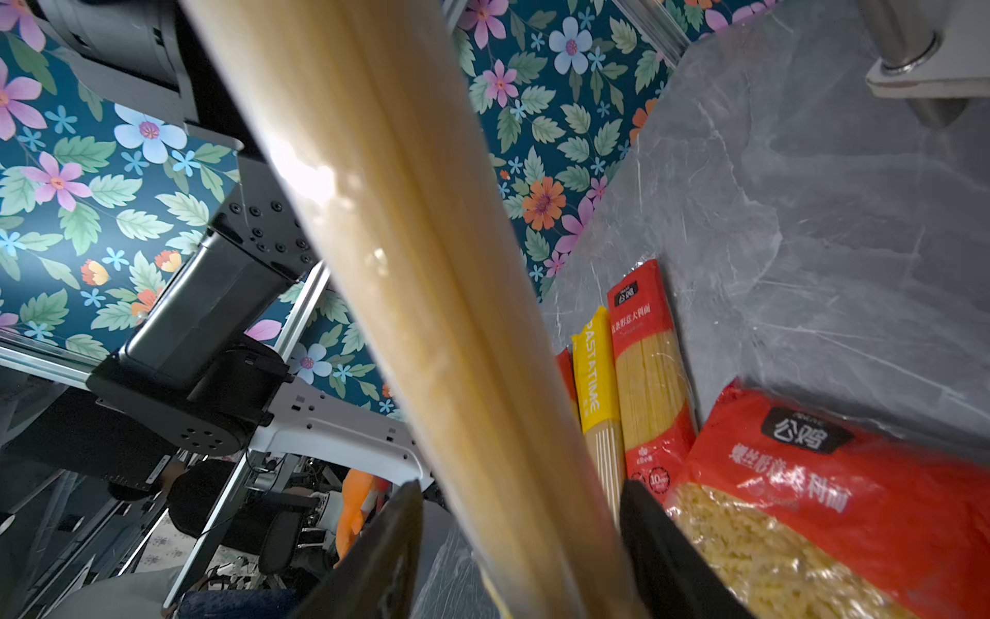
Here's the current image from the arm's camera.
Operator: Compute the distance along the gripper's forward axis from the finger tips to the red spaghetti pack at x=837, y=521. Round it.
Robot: 2 inches
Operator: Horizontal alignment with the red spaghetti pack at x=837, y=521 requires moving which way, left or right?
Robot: right
